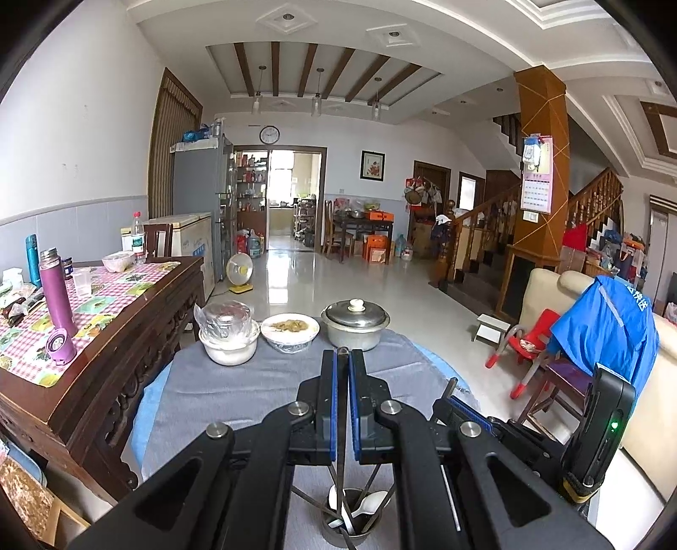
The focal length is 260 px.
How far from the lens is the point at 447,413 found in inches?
7.18

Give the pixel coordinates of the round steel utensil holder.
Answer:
(350, 522)

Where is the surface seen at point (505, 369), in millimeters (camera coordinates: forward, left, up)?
(1653, -1305, -616)

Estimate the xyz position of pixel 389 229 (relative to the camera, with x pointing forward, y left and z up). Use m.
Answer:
(4.434, -0.916, 1.074)

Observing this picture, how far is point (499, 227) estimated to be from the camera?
331.3 centimetres

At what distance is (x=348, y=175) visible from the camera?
184.02 inches

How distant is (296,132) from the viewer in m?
4.159

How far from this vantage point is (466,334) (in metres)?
2.192

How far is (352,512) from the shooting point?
10.60 inches

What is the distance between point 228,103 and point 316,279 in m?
3.352

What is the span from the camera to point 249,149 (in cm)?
408.2

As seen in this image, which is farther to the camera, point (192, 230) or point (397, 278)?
point (397, 278)

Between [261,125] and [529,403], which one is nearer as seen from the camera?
[529,403]

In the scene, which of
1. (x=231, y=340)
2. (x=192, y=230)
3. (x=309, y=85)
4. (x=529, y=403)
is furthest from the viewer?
(x=309, y=85)

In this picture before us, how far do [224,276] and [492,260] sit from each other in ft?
11.940

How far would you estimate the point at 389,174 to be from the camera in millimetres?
4811

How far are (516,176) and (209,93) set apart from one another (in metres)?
6.035

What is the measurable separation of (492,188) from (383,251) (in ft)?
11.073
